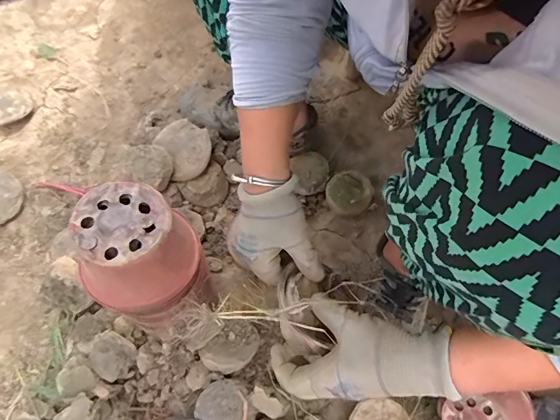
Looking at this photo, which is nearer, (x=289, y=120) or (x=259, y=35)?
(x=259, y=35)

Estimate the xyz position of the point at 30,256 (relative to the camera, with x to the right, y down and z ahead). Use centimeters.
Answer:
(-35.6, 6.6, 58.1)

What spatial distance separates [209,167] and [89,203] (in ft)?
0.974

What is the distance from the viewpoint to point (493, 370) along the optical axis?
11.03 inches

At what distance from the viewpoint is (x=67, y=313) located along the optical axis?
52.7cm

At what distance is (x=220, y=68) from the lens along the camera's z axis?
731 millimetres

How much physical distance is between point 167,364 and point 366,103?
0.529m

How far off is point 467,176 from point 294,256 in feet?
0.805

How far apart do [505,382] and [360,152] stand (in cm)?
42.6

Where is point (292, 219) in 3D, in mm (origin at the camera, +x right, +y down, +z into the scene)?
(14, 10, 381)

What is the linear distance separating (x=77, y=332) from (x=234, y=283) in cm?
20.2

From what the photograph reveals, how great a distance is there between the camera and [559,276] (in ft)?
0.451

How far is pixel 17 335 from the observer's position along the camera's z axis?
53.1cm

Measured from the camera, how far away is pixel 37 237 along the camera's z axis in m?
0.593

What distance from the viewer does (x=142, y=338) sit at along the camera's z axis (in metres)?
0.503

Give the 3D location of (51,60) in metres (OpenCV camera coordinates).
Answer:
(-0.428, -0.283, 0.751)

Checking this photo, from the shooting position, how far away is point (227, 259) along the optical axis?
1.860 feet

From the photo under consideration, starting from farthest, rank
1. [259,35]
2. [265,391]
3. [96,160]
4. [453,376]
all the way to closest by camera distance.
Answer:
[96,160] → [265,391] → [259,35] → [453,376]

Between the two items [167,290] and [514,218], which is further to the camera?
[167,290]

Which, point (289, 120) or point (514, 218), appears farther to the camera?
point (289, 120)

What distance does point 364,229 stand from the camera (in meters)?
0.585

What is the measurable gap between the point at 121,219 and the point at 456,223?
236mm

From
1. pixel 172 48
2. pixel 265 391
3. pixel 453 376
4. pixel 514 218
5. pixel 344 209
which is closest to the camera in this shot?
pixel 514 218
